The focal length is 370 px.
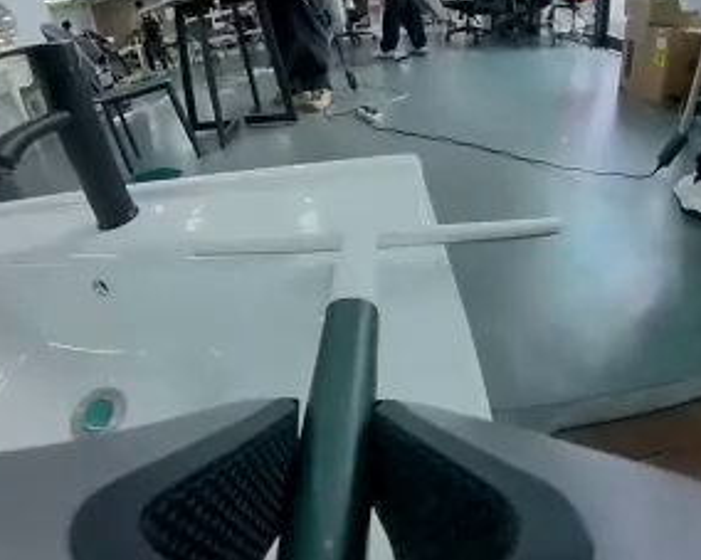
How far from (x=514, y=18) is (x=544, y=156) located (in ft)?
10.463

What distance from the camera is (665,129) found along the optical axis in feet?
4.754

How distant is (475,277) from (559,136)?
1050 mm

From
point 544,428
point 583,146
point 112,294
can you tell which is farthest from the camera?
point 583,146

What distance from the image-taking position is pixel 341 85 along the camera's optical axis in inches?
96.40

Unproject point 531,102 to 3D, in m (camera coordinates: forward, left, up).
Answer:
(1.839, -1.056, 0.985)

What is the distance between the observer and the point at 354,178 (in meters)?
0.324

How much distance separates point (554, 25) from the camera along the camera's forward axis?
9.916ft

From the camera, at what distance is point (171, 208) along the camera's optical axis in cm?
33.1

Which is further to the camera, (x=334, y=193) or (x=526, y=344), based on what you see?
(x=526, y=344)

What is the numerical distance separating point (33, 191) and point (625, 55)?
12.520 ft

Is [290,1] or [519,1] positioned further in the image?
[519,1]

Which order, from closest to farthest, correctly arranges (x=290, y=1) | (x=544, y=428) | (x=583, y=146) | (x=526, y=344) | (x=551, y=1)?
(x=544, y=428)
(x=526, y=344)
(x=583, y=146)
(x=290, y=1)
(x=551, y=1)

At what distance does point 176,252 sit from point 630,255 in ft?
3.624

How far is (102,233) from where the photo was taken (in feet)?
1.033

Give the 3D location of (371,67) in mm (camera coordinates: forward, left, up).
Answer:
(2813, -191, 1799)

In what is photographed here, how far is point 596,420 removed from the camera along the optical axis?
2.064 ft

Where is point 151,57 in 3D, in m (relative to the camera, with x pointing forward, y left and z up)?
(4.424, 2.977, 3.211)

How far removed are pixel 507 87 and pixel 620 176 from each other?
4.029 feet

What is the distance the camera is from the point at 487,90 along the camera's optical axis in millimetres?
2049

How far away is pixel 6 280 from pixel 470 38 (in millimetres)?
4861

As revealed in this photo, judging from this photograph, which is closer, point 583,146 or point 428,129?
point 583,146

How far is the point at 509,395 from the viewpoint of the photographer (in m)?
0.681
